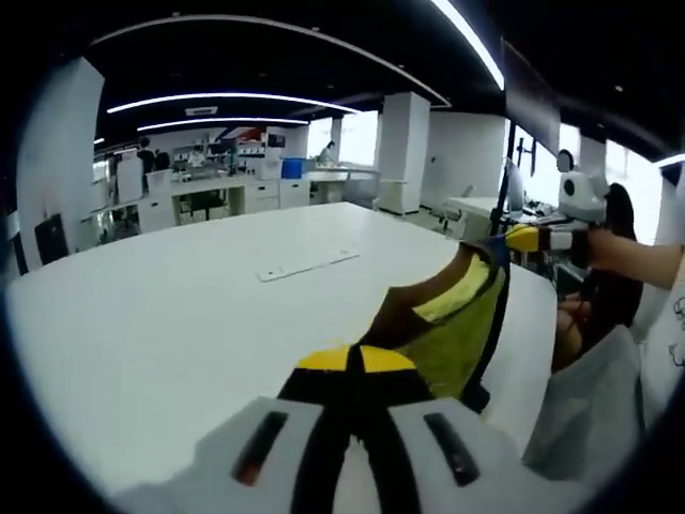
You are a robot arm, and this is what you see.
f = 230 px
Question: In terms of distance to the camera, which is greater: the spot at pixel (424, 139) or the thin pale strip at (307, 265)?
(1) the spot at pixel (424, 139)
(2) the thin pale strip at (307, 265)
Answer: 1

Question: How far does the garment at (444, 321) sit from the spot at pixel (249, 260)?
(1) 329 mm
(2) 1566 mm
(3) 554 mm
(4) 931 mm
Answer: 3

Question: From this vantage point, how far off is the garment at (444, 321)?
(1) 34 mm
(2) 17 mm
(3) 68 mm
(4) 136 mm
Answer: 4

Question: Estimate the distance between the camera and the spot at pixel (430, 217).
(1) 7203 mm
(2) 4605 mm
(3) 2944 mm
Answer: 2

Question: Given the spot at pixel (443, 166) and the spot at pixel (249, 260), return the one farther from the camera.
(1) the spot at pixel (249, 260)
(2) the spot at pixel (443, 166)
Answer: 2

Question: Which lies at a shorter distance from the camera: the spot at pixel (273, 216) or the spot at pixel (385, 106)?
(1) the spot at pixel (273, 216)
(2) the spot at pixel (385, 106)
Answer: 1

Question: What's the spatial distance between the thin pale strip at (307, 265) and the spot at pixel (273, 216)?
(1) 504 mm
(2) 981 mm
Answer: 1

